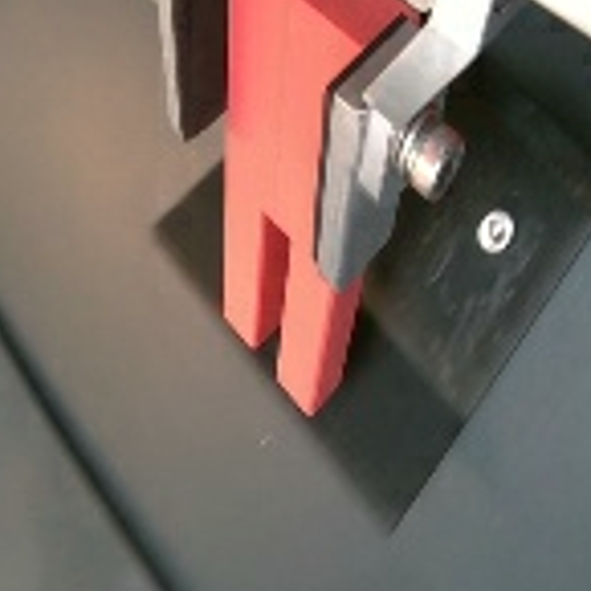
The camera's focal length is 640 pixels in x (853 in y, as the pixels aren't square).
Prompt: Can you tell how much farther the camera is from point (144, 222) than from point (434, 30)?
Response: about 7.3 inches

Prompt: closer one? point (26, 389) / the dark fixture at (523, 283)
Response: the dark fixture at (523, 283)

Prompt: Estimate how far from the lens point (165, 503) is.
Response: about 11.9 inches

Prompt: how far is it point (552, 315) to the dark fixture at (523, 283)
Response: about 0.5 inches

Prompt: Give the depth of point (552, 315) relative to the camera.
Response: about 8.4 inches

